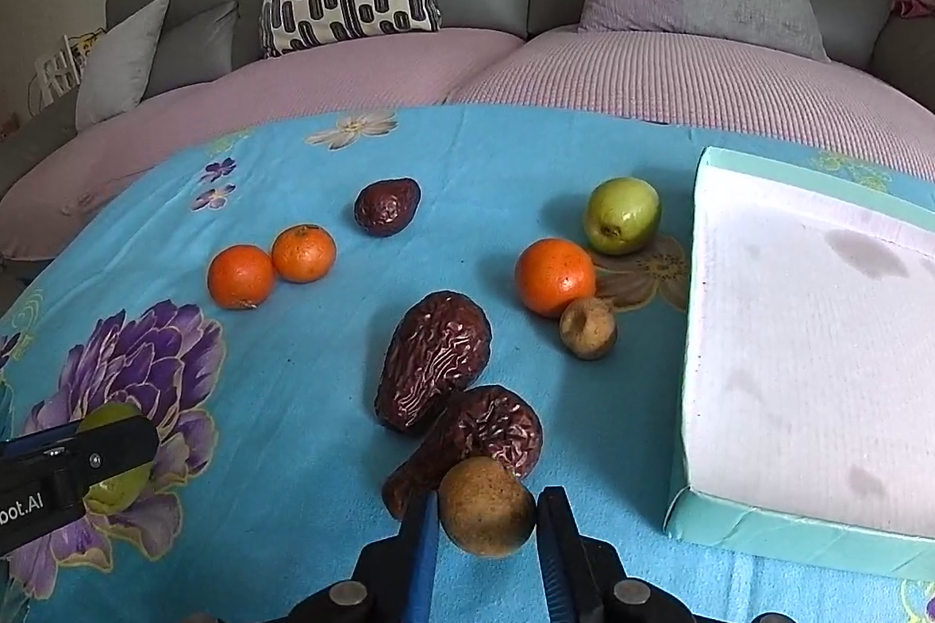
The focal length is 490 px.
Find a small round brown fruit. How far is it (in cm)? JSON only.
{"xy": [486, 505], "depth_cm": 11.5}
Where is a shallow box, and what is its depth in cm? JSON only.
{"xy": [901, 377], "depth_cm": 16.1}
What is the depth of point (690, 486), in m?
0.117
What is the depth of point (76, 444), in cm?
12.4
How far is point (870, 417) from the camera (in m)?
0.152
